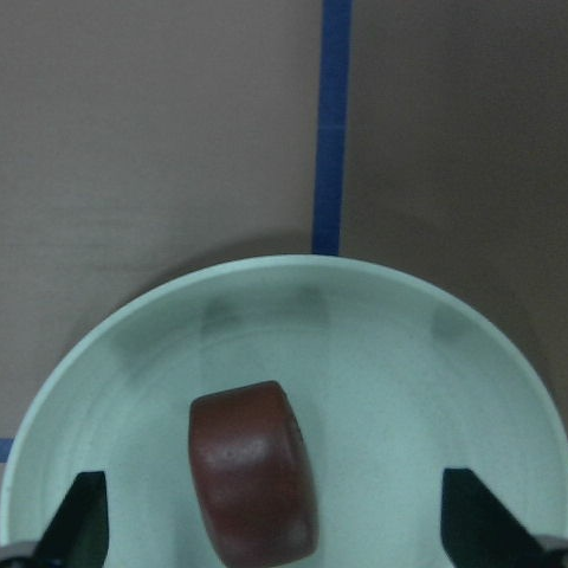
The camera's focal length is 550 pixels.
The horizontal and vertical correction to target the light green plate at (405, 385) is 2.1 inches to the right and 0.7 inches up.
In this image, the depth of the light green plate is roughly 7.9 inches.
